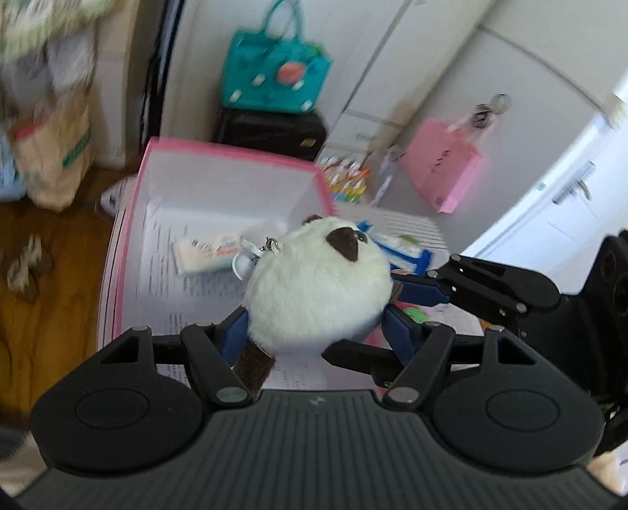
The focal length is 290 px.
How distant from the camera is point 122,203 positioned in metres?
0.322

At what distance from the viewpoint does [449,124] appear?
1028 millimetres

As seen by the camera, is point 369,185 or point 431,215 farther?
point 369,185

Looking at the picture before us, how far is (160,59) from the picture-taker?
2.529 ft

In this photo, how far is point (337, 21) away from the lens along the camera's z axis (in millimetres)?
764

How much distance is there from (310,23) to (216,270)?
86.0 cm

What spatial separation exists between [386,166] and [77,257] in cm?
134.2

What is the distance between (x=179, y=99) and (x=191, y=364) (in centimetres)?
102.8

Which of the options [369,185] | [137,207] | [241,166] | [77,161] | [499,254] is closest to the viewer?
[137,207]

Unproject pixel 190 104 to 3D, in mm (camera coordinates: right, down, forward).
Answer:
(-437, -484, 878)

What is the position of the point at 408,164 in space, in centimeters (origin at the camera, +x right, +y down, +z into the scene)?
(38.2, -32.2, 113.7)

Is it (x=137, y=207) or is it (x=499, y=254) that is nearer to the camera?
(x=137, y=207)

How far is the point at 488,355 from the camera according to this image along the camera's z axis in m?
0.073

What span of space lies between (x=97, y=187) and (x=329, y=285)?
126.3cm

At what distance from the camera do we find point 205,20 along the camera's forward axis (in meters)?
0.643

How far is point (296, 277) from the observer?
13.7cm

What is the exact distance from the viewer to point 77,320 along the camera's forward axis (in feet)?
2.256

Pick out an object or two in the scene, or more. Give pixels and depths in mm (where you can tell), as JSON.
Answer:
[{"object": "pink-rimmed box", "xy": [220, 156], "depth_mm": 296}, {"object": "printed papers", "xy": [188, 283], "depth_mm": 301}, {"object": "keychain clip", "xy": [245, 263]}, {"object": "white plush toy", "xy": [314, 283], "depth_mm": 136}]
